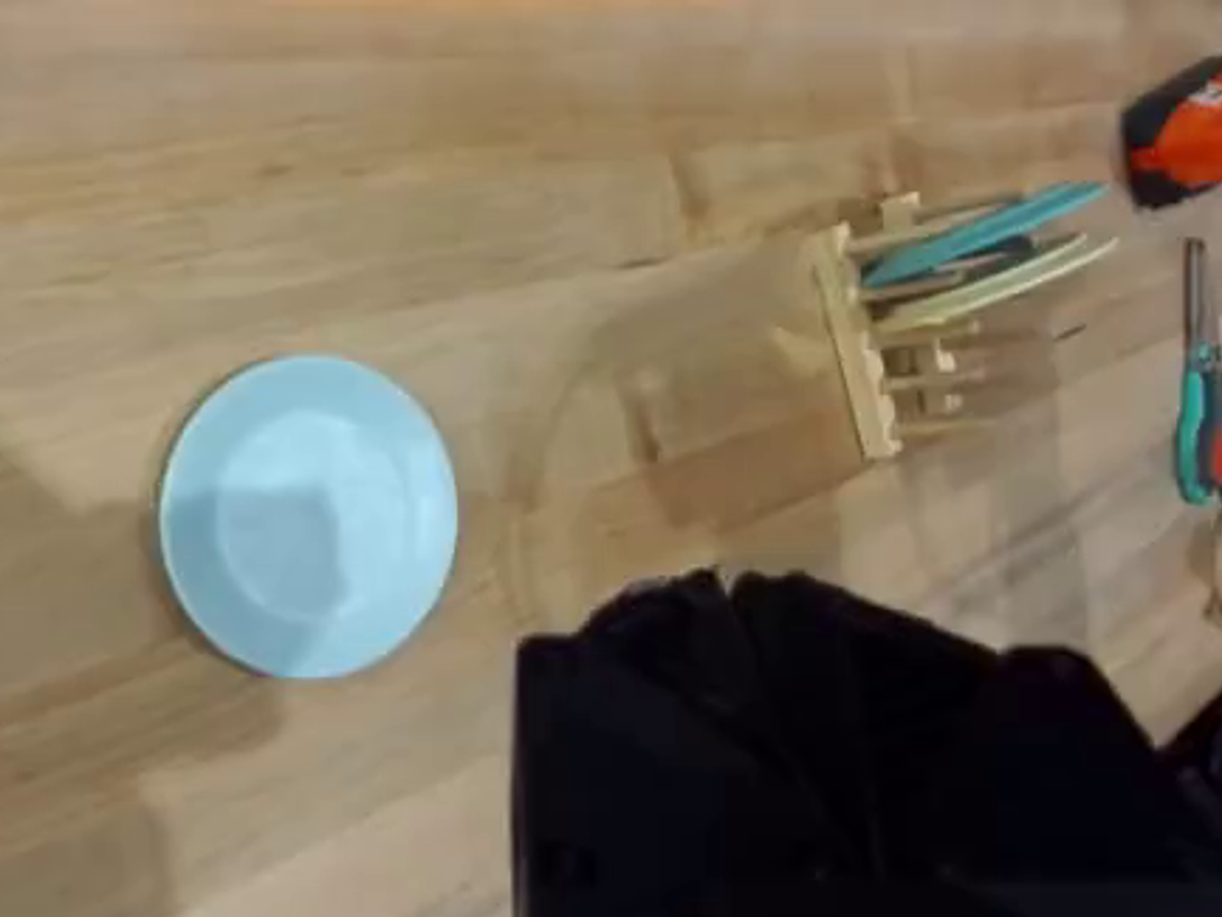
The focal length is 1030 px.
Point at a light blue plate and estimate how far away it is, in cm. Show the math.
Pixel: (309, 483)
Edge pixels: (307, 356), (307, 678)
Span in pixels = 678 - 356 = 322 px
Real span: about 11.4 cm
Distance from the camera = focal length * real span / span in pixels = 1030 * 11.4 / 322 = 36.5 cm
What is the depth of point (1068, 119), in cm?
69.3
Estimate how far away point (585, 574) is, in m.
0.449
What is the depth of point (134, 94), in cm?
33.1
